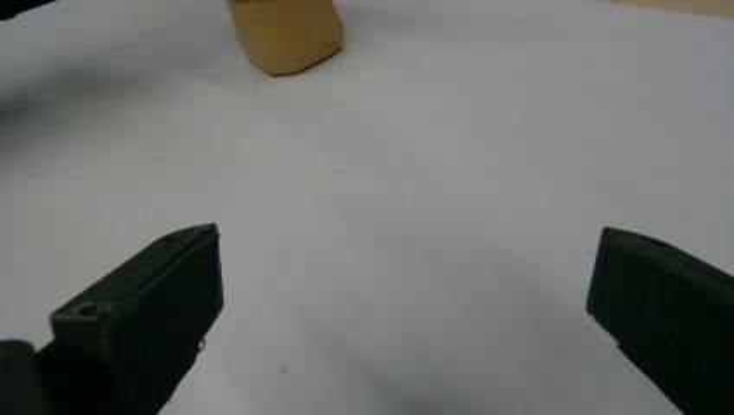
camera to the spot at pixel (580, 71) distance pls
A: 24.6 cm B: 14.7 cm
A
what depth is the spot at pixel (672, 389) at
A: 6.4 cm B: 4.3 cm
A
The spot at pixel (489, 287) or the spot at pixel (227, 191): which one is farther away from the camera?
A: the spot at pixel (489, 287) B: the spot at pixel (227, 191)
B
